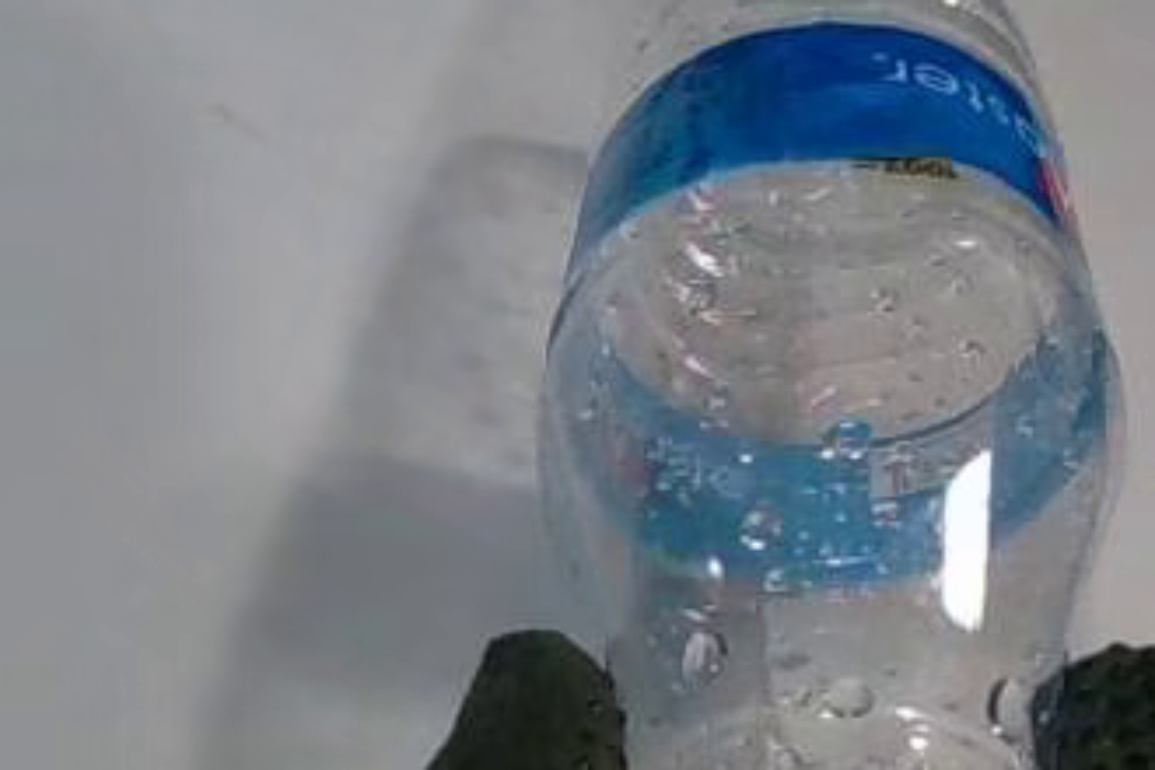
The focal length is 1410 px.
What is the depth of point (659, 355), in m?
0.11
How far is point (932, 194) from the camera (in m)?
0.12
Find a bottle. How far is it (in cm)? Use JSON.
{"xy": [834, 376], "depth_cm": 10.9}
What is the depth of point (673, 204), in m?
0.12
